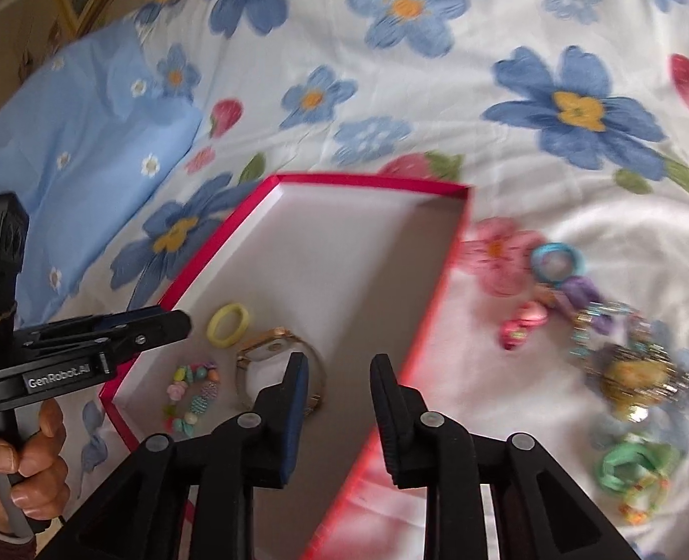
How far away does the bedsheet at (429, 89) sit from the point where this was shot? Round it. 38 cm
ok so the point at (506, 226) and the point at (452, 435), which one is further away from the camera in this shot the point at (506, 226)
Given the point at (561, 151) and the point at (349, 124), return the one closer to the camera. the point at (561, 151)
I'd like to know the distance between the bedsheet at (429, 89) and the point at (429, 156). Round it. 16 cm
In the actual world, the point at (313, 85) is how far from the point at (561, 151)? Round it. 40 cm
By how much does the camera's distance to the point at (105, 135) exceed its distance to the point at (429, 156)? Round it. 19 cm
how far between the point at (349, 124) and the point at (105, 135)
Round it. 59 cm
depth of the point at (313, 85)
Round it. 45 cm
